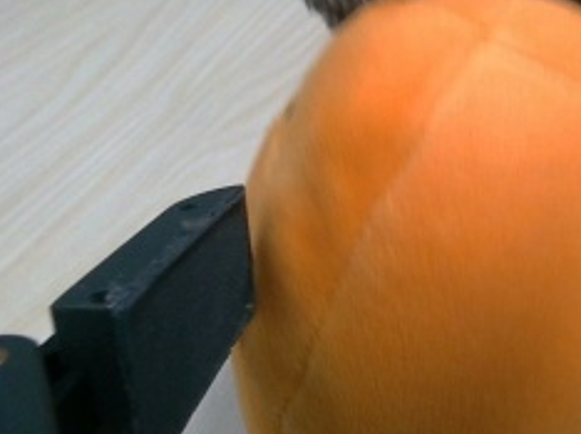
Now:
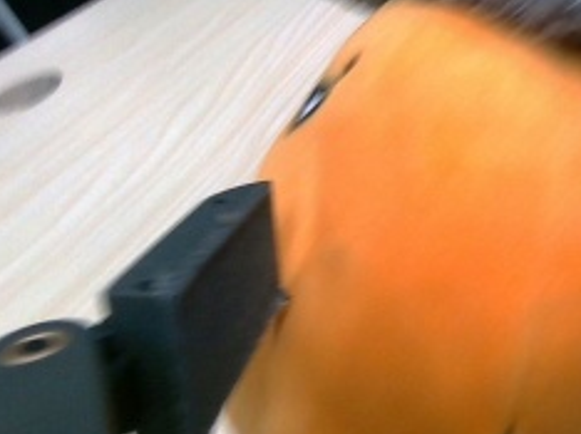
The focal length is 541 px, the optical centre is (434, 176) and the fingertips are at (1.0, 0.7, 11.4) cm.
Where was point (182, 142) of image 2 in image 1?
[94, 85]
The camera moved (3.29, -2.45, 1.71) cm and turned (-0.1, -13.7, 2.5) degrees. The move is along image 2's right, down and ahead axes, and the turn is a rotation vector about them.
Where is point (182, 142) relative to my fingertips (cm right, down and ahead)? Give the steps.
In image 1: (94, 85)
Lens distortion: small
Corrected for the turn = (94, 85) rotated by (0.1, 13.7, -2.5) degrees = (250, 105)
Parallax in x = 250 - 182 = 68 px
Pixels from centre = 250 - 434 = -184 px
Depth = (focal length * move right - pixels from centre * move ahead) / parallax = (541 * 3.29 - (-184) * 1.71) / 68 = (1779.89 - (-314.64)) / 68 = 2094.53 / 68 = 30.8 cm
Right of the camera = (x - centre x) * depth / focal length = (182 - 434) * 30.8 / 541 = -14.3 cm
Down from the camera = (y - centre y) * depth / focal length = (142 - 176) * 30.8 / 541 = -1.9 cm
Offset = (right, down, depth) - fingertips = (-14.3, -1.9, 30.8) - (1.0, 0.7, 11.4) = (-15.3, -2.6, 19.4) cm
Between the fingers? no
